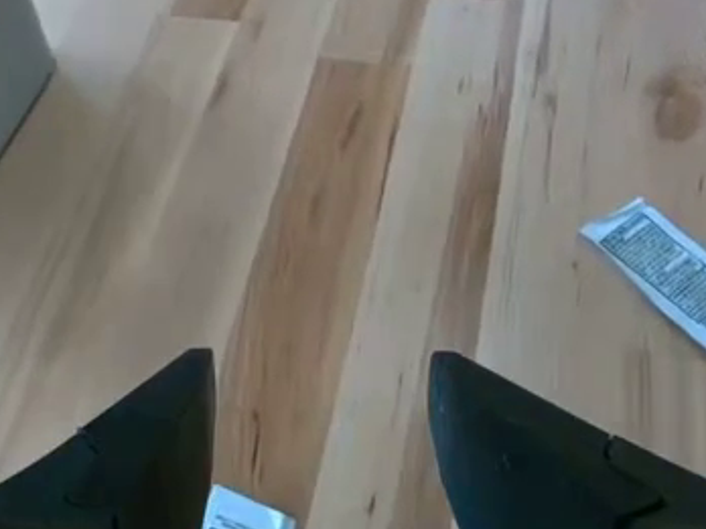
Query: If someone said the camera shows the white packet near (680, 276) on the gripper's right, would you agree or disagree?
Result: agree
Query: Which half of the photo, left or right, would you crop off to get rid of the barcode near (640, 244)?
Result: right
Query: If the barcode were moved across to the opposite side of the gripper, which way would it go in the image, left or right?
Result: left
